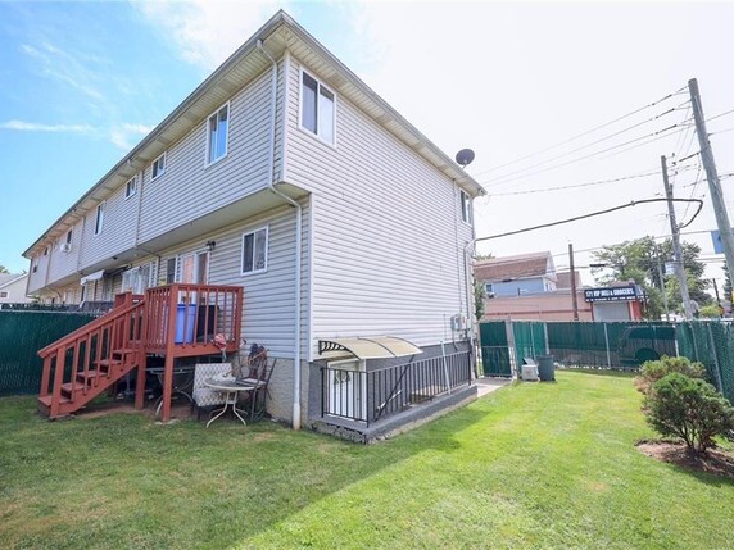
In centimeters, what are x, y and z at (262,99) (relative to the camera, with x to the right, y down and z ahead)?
(-212, -359, 688)

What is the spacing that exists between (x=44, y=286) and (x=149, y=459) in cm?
2215

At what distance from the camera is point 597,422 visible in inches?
242

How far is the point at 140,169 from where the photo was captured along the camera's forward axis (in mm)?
11328

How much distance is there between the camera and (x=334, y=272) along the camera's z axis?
6.89 metres

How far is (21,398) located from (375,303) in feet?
30.9

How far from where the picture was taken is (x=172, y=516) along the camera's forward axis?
3.15 metres

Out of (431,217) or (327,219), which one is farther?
(431,217)

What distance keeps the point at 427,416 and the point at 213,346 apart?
4690mm

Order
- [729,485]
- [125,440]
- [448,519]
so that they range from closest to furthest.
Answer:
[448,519] < [729,485] < [125,440]

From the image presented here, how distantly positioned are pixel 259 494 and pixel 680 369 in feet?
28.2

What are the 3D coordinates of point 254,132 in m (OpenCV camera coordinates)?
(-2.29, -2.92, 6.90)

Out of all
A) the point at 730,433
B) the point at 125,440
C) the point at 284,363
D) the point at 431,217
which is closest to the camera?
the point at 730,433

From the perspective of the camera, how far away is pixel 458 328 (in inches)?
440

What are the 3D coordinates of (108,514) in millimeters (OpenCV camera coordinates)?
(-2400, 2231, 3170)

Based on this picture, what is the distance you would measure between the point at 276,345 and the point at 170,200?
5657mm

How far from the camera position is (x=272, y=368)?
6752mm

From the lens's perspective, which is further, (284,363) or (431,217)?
(431,217)

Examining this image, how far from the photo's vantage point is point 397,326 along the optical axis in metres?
8.51

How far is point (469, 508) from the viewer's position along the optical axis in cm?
327

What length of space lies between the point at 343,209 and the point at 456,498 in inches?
221

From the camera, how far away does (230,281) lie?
832cm

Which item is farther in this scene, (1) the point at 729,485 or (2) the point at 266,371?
(2) the point at 266,371
